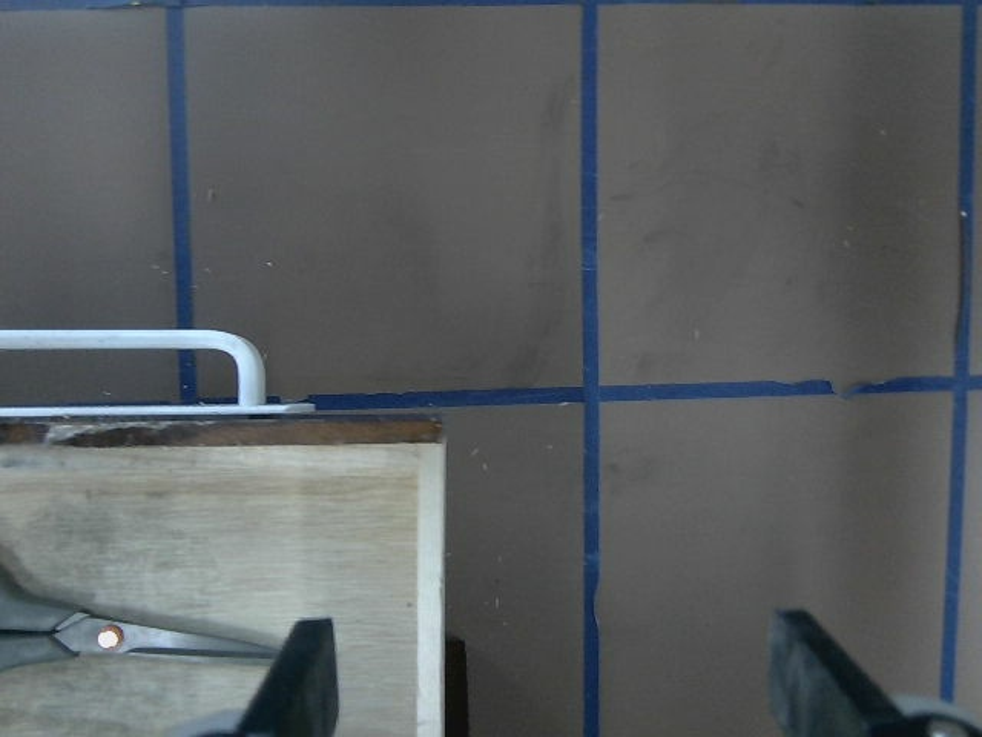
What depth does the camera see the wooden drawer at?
The wooden drawer sits about 31.8 cm away.
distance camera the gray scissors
It's about 30.9 cm away.
